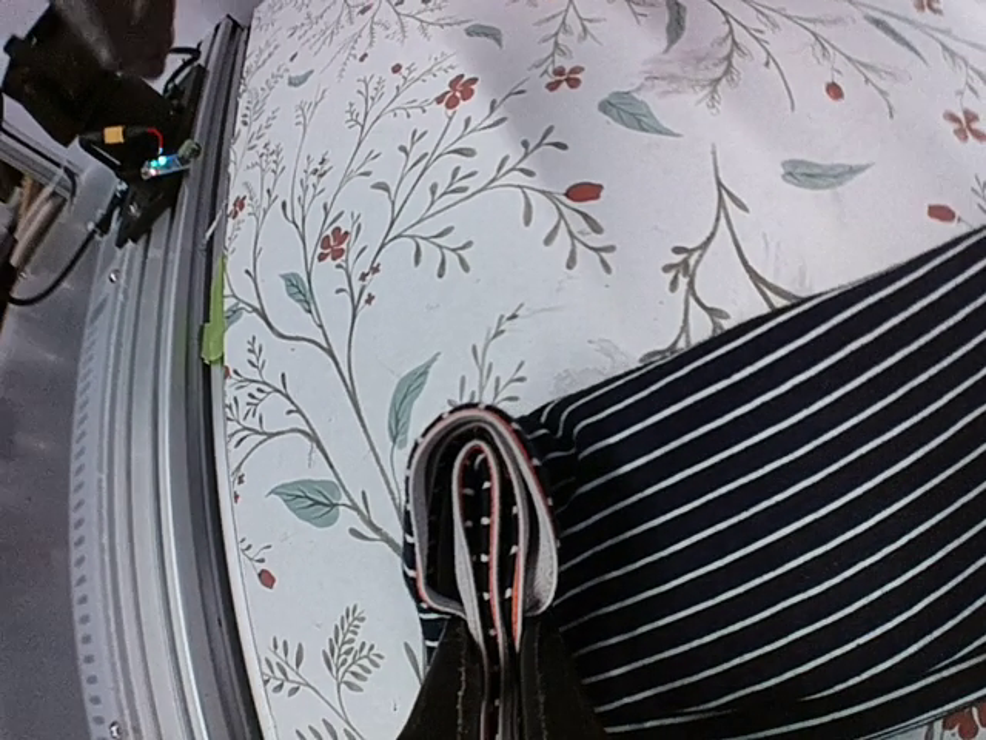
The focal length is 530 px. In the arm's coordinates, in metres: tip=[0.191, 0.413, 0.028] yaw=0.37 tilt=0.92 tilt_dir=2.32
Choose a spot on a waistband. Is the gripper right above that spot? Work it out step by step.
Waistband: at (475, 511)
Spot straight below the gripper: (502, 636)
Offset right in the picture ~ 0.002 m
Offset up in the picture ~ 0.024 m
Picture right, in the arm's axes = (cos(yaw), sin(yaw)) = (cos(0.37), sin(0.37)) = (0.932, 0.362)
Picture up, in the arm's axes = (-sin(yaw), cos(yaw)) = (-0.362, 0.932)
Move = offset right * picture right + offset up * picture up = 0.002 * (0.932, 0.362) + 0.024 * (-0.362, 0.932) = (-0.007, 0.023) m
Target = tip + move = (0.191, 0.413) + (-0.007, 0.023) = (0.184, 0.436) m
Distance to move = sqrt((-0.007)**2 + 0.023**2) = 0.024 m
Lined up (within 0.02 m)? 0.024 >= 0.02, so no
